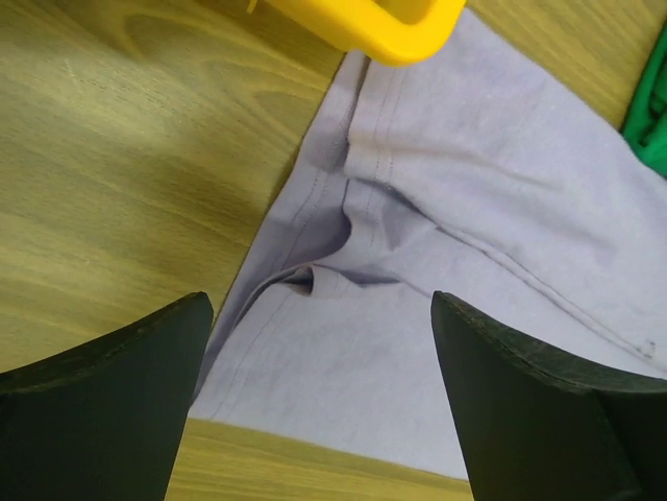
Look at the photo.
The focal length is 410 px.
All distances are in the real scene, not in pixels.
Input: How far is pixel [32, 326] from pixel [400, 311]?
Output: 17.9 cm
Input: Distance from pixel [56, 399] to pixel [478, 478]?
Output: 9.8 cm
Input: Need depth of pixel [478, 478] from the camera.
Output: 10.5 cm
Input: Distance of pixel [400, 311] from the lens?
Output: 23.5 cm
Input: farther from camera: pixel [56, 399] or pixel [117, 235]?
Output: Pixel [117, 235]
Input: Report the depth value at pixel [32, 326].
Output: 17.4 cm
